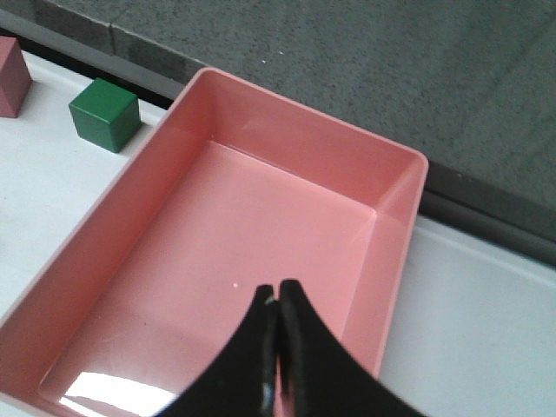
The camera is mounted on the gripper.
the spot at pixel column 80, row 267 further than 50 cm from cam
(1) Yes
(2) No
(2) No
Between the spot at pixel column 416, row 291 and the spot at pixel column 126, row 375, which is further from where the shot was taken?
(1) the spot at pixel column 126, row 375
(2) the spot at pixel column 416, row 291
(2) the spot at pixel column 416, row 291
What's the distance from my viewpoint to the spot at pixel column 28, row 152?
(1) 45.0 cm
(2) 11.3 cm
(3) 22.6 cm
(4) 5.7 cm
(1) 45.0 cm
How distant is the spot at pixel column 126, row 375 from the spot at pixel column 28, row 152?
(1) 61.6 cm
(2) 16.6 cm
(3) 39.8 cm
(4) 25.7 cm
(4) 25.7 cm
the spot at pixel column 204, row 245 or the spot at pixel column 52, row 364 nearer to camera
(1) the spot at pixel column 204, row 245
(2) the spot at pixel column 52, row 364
(2) the spot at pixel column 52, row 364
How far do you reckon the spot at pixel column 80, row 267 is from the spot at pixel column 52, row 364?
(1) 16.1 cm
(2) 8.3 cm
(2) 8.3 cm
